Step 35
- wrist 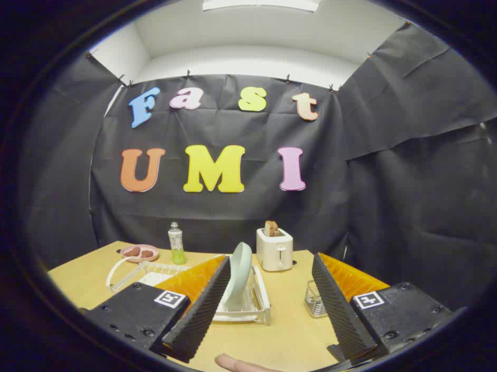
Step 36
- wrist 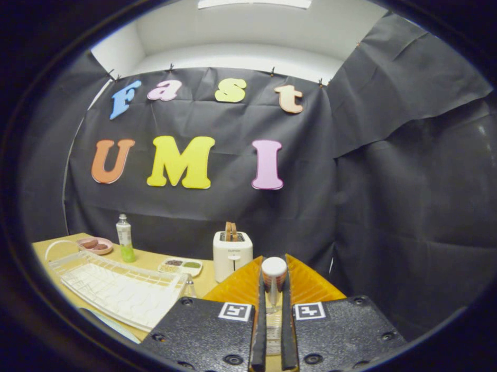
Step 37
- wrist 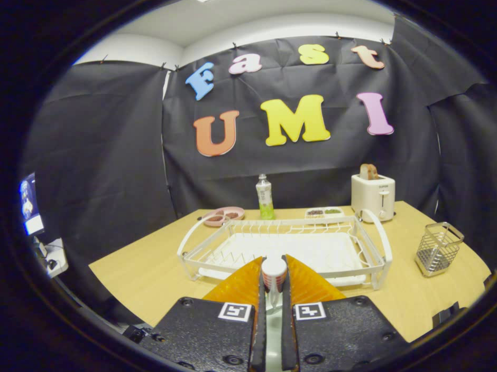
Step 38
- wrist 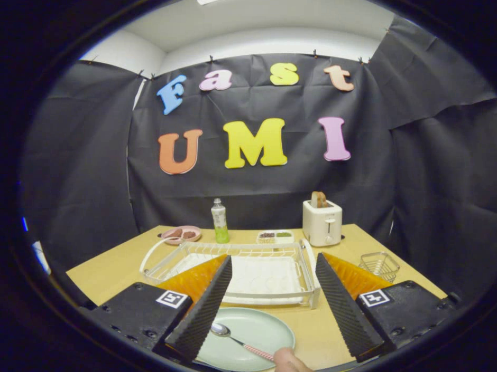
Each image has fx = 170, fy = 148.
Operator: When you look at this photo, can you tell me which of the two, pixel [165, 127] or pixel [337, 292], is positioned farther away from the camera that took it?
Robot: My answer is pixel [165, 127].
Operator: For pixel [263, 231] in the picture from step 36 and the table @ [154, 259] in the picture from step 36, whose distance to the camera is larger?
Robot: Pixel [263, 231] in the picture from step 36 is the more distant one.
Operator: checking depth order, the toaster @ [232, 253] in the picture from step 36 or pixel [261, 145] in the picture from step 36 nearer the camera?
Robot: The toaster @ [232, 253] in the picture from step 36 sits closer.
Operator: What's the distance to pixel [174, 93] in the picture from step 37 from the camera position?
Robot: I'd estimate 1.009 metres.
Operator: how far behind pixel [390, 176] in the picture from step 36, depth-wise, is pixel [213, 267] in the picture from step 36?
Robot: 0.139 metres.
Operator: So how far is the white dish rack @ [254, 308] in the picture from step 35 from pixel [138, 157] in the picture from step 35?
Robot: Approximately 1.080 metres.
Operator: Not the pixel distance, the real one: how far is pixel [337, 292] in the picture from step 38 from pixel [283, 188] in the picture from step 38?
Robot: Roughly 0.850 metres.
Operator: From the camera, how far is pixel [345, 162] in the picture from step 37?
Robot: Maybe 0.758 metres.
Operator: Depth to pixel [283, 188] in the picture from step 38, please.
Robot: Approximately 0.905 metres.
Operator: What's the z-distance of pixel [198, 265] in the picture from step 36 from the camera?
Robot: About 0.606 metres.
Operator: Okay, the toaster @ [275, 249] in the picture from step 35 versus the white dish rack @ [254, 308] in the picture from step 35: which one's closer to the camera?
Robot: The white dish rack is nearer the lens.
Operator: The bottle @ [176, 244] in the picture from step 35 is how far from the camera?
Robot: Close to 0.666 metres.
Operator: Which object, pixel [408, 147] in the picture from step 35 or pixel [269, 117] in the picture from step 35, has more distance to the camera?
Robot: Pixel [269, 117] in the picture from step 35 is deeper.
